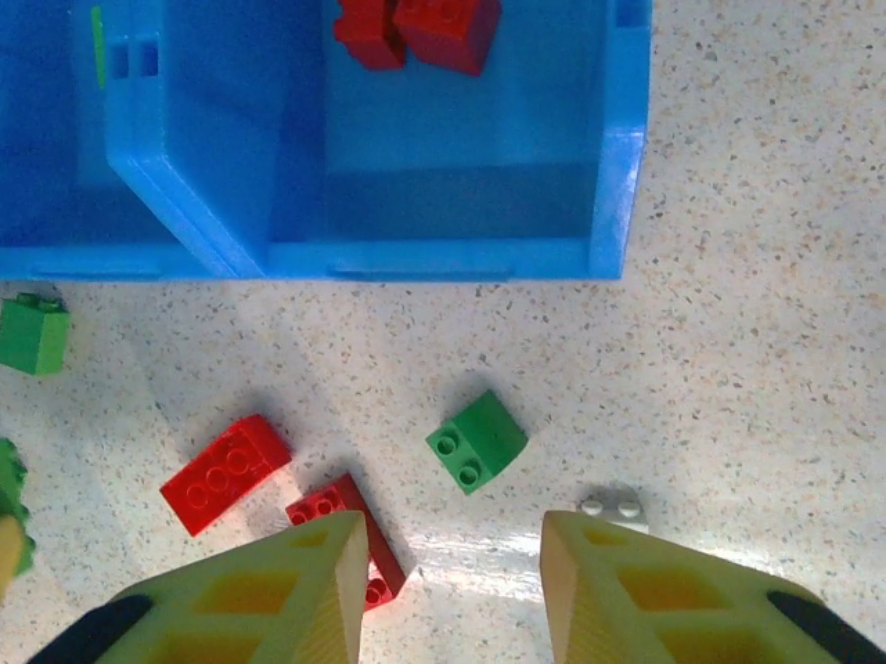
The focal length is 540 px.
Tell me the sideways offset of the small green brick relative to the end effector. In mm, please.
13 mm to the right, roughly.
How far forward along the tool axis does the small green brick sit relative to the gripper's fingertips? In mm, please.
125 mm or so.
